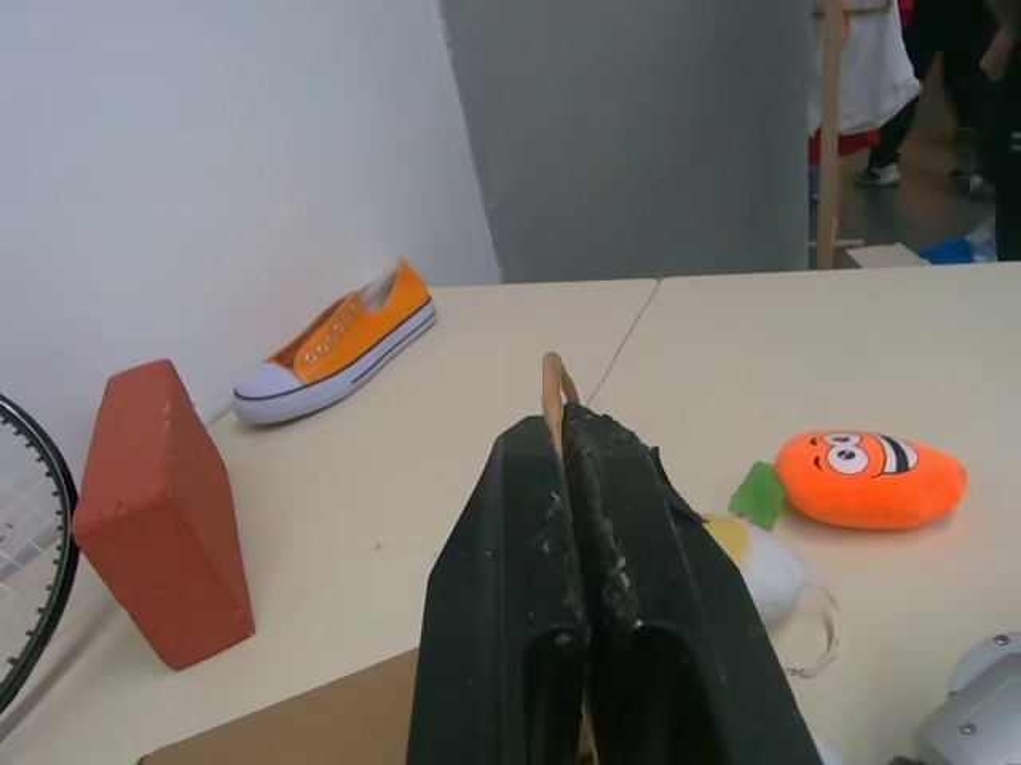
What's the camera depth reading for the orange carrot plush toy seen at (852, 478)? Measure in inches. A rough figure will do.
That's 13 in.
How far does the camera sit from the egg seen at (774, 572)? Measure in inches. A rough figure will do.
Roughly 11 in.
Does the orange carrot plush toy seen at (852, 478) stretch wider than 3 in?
No
